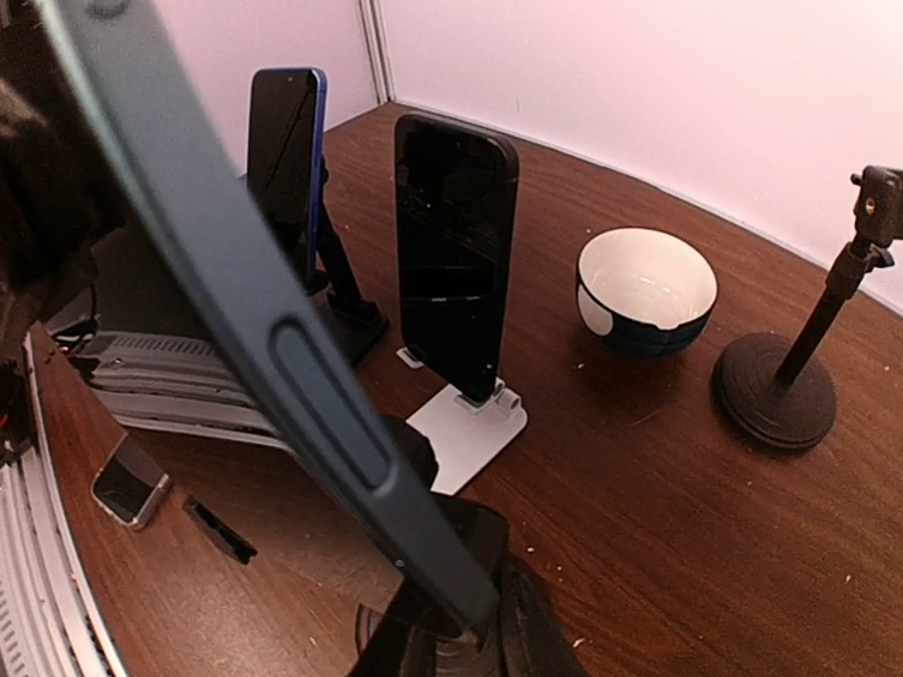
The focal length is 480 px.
<question>Which side of the gripper, right or left, faces toward the blue phone located at (x=287, y=127) in the camera image?
A: right
B: left</question>
<answer>B</answer>
<question>If the blue phone located at (x=287, y=127) slides right in the image, does the sideways gap between it and the black phone located at (x=456, y=168) get smaller?
A: yes
B: no</question>
<answer>A</answer>
<question>If the image were cropped to keep only x >= width / 2, would the blue-and-white bowl located at (x=646, y=289) be cut out?
A: yes
B: no</question>
<answer>B</answer>
